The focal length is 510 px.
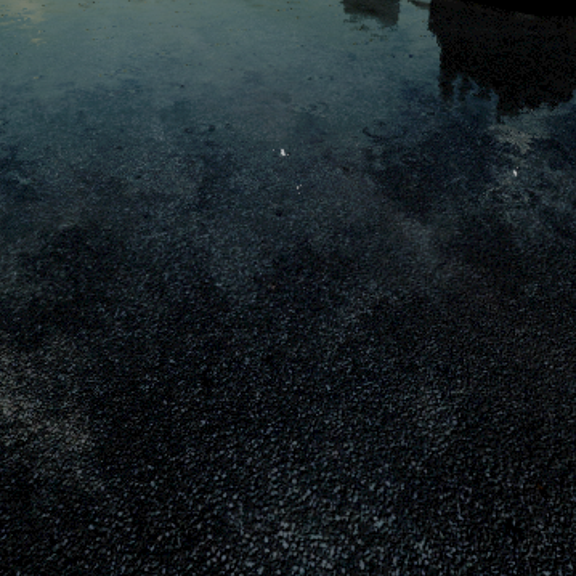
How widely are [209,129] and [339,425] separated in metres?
2.72

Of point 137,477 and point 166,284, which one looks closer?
point 137,477

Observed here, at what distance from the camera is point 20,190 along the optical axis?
2.96 meters

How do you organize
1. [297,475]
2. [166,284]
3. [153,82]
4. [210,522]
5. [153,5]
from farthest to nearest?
[153,5], [153,82], [166,284], [297,475], [210,522]

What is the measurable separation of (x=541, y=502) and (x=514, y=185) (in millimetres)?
1883

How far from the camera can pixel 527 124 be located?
3372 millimetres

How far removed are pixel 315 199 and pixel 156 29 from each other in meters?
5.33

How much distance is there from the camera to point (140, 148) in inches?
134

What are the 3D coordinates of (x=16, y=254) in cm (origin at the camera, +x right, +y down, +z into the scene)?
(-119, -14, 238)

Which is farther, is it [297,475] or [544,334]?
[544,334]

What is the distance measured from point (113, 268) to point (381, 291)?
112 centimetres

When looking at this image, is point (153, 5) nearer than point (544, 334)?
No

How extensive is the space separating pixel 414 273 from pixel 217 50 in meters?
4.53

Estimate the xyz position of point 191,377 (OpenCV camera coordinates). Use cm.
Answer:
(-30, 29, 164)

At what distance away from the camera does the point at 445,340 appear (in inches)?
66.8

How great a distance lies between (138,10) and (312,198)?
7.09 m

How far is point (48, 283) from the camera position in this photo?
2.16m

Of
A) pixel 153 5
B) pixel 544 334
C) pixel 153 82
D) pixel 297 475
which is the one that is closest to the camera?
pixel 297 475

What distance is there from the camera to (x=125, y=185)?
2933mm

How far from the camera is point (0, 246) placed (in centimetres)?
245

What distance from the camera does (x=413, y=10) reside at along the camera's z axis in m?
7.20

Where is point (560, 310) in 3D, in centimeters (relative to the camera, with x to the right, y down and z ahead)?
(98, 8, 179)

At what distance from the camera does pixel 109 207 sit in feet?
8.89
